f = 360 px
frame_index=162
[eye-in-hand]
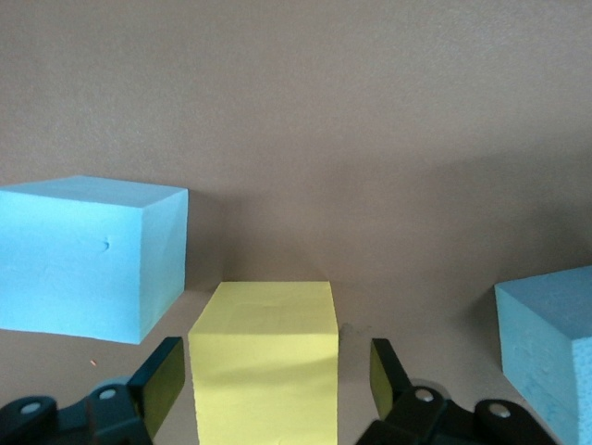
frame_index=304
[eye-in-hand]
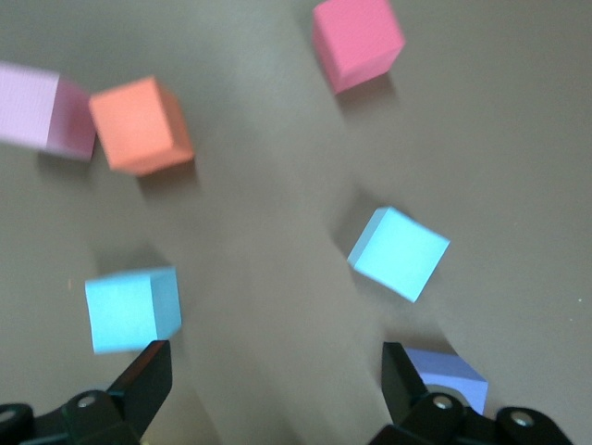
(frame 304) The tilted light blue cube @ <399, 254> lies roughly 176 millimetres from the fingertips.
